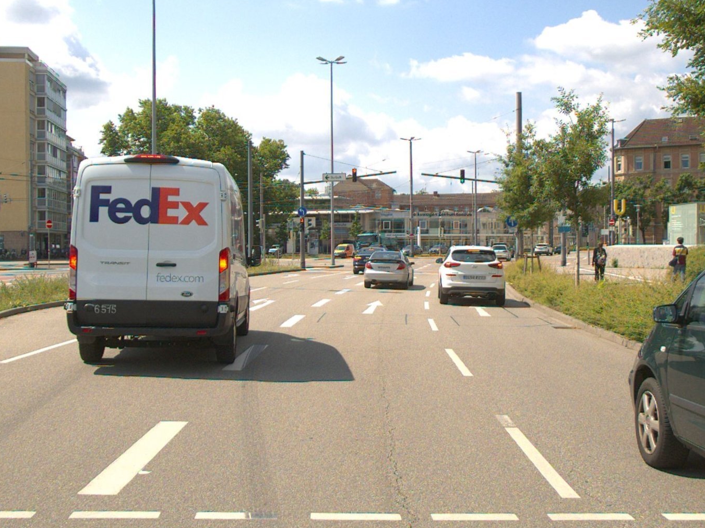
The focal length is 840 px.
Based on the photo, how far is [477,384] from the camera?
32.0 feet

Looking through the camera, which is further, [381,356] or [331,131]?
[331,131]

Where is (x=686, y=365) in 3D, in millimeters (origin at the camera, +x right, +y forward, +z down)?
(2229, 5642, 643)

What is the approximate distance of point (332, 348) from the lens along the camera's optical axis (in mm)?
13161

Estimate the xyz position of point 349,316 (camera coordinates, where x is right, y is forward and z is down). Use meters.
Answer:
(-0.07, 19.20, 1.13)

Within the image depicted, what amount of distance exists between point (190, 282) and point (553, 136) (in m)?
14.3

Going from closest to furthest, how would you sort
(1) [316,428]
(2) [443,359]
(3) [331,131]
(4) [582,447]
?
(4) [582,447], (1) [316,428], (2) [443,359], (3) [331,131]

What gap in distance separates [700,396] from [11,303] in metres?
16.4

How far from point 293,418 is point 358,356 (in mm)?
4519

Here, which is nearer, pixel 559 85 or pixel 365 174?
pixel 559 85

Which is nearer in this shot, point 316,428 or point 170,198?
point 316,428

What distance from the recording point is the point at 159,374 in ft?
33.3

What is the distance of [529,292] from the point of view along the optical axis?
2682 cm

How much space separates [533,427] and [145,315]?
15.3 ft

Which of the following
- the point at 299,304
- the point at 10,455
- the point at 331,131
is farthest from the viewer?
the point at 331,131

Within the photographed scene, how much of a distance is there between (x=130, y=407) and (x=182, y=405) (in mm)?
500

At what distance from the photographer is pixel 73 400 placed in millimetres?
8388

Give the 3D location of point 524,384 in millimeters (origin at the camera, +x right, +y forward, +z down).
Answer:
(2016, 9908, 1342)

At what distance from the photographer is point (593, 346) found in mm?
13821

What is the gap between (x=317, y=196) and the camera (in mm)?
53658

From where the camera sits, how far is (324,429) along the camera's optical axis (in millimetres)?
7393

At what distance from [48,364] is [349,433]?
17.9 feet

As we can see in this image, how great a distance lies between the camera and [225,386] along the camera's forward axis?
31.2 ft
